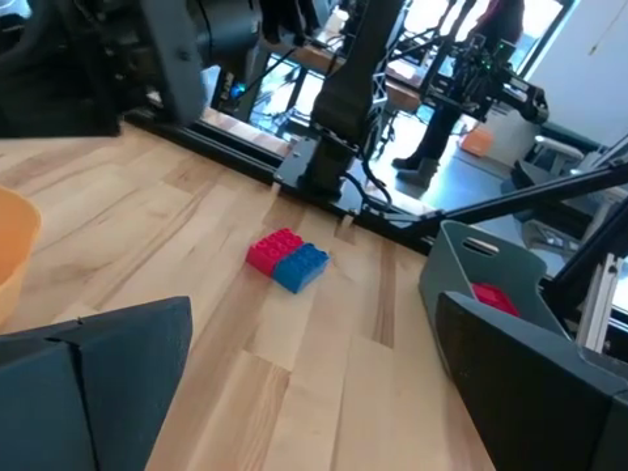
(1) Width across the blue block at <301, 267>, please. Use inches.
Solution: around 1.4 inches
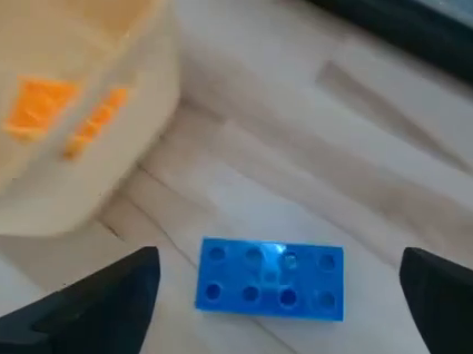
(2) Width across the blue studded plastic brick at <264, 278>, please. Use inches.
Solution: around 1.2 inches
